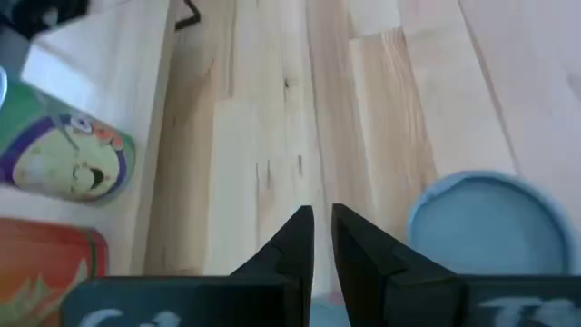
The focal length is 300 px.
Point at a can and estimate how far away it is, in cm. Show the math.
Pixel: (67, 157)
Edges: (27, 191), (72, 108)
Size in pixels = √((72 - 27)² + (191 - 108)²) = 94 px
True size ≈ 5.6 cm
Depth = focal length · true size / size in pixels = 300 · 5.6 / 94 = 17.9 cm
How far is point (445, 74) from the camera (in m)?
0.21
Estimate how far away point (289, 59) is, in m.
0.27
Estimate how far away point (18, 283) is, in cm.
14.8
